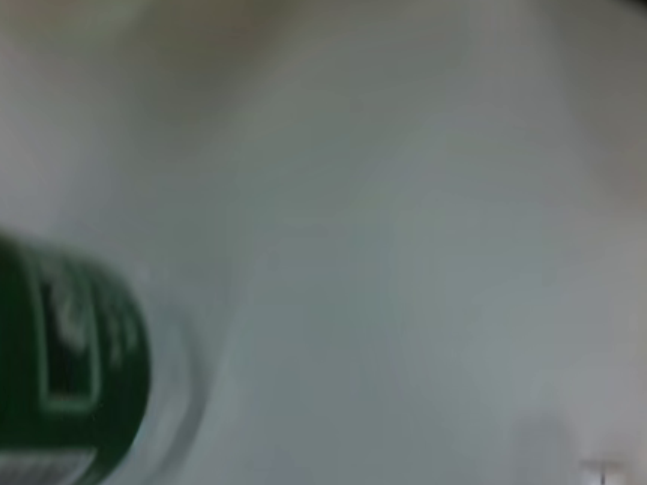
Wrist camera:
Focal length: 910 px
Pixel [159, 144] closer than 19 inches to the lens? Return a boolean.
true
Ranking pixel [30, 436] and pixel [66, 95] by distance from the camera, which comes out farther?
pixel [66, 95]
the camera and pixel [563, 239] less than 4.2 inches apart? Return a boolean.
false
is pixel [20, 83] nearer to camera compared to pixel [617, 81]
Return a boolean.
false
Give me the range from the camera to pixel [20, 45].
about 11.0 inches
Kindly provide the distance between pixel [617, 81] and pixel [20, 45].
about 6.8 inches
